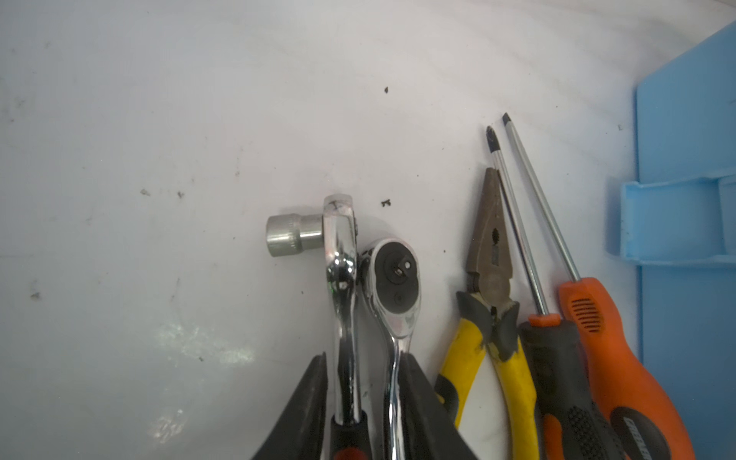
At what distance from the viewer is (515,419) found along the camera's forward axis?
4.77 inches

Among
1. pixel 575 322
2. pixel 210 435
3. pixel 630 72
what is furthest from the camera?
pixel 630 72

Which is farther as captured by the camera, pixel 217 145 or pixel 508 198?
pixel 508 198

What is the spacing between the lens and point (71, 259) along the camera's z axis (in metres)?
0.100

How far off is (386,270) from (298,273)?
0.041 m

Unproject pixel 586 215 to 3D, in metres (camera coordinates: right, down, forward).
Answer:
(0.144, -0.005, 0.167)

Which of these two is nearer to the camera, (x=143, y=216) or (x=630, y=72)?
(x=143, y=216)

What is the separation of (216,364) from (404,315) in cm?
8.0

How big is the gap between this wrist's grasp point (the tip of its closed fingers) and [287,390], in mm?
39

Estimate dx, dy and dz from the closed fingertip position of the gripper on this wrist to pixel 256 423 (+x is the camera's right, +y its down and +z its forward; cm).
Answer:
(-4.3, 2.6, 1.1)

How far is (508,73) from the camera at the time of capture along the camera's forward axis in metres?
0.173

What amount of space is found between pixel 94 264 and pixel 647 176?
1.041ft

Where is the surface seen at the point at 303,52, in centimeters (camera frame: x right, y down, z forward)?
(-3.3, -8.7, 14.0)

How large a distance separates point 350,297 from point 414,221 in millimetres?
55

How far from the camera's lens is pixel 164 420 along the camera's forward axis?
9.8 cm

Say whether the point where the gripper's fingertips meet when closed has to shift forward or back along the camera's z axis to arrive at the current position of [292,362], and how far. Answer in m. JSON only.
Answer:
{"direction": "forward", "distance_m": 0.018}

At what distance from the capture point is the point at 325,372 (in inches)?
3.46

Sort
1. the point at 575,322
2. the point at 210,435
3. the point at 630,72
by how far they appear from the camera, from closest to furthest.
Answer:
the point at 210,435 → the point at 575,322 → the point at 630,72

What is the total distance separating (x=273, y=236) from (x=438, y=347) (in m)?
0.094

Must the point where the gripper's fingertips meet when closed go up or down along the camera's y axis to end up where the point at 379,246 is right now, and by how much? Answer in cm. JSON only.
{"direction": "up", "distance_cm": 4.1}

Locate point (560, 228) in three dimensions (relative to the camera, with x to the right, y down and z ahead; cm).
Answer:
(12.2, 0.3, 16.1)

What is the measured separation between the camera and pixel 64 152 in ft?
0.348

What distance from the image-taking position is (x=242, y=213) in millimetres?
118

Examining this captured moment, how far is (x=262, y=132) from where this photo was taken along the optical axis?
4.99 inches

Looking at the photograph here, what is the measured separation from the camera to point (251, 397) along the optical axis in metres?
0.106

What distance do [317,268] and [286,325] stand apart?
2.7 cm

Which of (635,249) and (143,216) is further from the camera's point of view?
(635,249)
